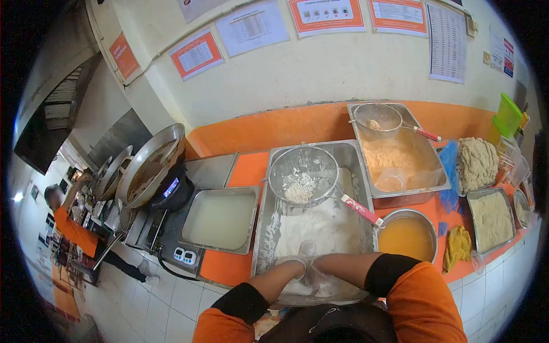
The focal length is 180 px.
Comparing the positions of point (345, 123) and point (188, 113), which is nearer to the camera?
point (345, 123)

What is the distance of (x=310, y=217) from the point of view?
61.8 cm

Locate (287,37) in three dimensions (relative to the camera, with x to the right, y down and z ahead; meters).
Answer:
(0.041, -0.585, 0.594)

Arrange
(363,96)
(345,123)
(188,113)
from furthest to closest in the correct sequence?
(188,113) → (345,123) → (363,96)

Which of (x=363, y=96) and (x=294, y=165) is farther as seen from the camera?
(x=363, y=96)

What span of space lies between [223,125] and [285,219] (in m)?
0.733

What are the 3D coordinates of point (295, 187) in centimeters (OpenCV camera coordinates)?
(6.2, 5.5, 62.2)

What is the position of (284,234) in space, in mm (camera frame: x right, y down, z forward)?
(22, 221, 601)

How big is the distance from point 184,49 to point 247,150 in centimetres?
76.7

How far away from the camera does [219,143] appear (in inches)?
45.93

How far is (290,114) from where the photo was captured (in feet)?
3.053

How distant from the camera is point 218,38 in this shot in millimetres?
620

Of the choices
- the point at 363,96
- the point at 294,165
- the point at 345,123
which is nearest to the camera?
the point at 294,165

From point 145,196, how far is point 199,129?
0.669m

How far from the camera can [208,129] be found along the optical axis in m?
1.083

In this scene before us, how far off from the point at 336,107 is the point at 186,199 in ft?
3.057

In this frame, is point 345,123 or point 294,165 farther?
point 345,123

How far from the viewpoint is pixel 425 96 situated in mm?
634

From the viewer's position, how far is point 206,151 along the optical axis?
1220 mm

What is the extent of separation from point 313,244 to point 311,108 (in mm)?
675

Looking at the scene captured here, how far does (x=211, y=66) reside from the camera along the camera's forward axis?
739 mm

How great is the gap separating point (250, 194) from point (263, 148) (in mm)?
539

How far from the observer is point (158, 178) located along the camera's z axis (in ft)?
1.824
